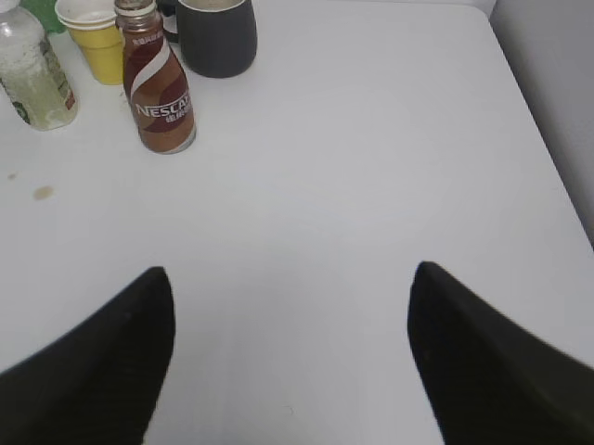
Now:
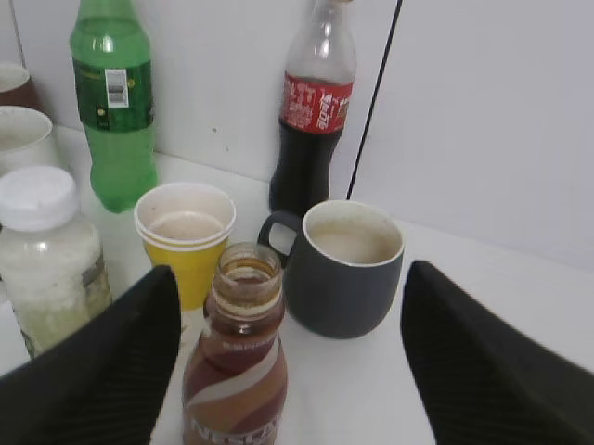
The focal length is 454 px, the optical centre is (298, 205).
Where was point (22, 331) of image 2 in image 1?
[14, 102]
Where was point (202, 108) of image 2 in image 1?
out of view
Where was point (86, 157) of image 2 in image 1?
out of view
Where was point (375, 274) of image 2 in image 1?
[234, 17]
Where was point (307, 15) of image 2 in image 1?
out of view
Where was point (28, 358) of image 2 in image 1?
[27, 128]
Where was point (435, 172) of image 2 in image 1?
out of view
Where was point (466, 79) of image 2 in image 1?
out of view
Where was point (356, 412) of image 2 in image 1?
[245, 109]
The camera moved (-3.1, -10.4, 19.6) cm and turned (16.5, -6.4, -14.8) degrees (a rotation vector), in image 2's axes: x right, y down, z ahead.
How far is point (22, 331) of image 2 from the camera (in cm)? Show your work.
In image 1: (14, 102)
Lens distortion: small
Without the rotation = (14, 102) rotated by (-16.5, 6.4, 14.8) degrees = (105, 179)
Disparity in y = 179 − 331 = -152 px
Pixels from centre = 179 − 205 = -26 px
Depth = (focal length × move down − pixels from centre × move ahead) / disparity = (454 × (-10.4) − (-26) × 19.6) / (-152) = (-4721.6 − (-509.6)) / (-152) = -4212 / (-152) = 27.7 cm
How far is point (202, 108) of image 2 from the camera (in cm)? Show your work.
In image 1: out of view, so can't triangulate
Estimated depth ≈ 48.3 cm
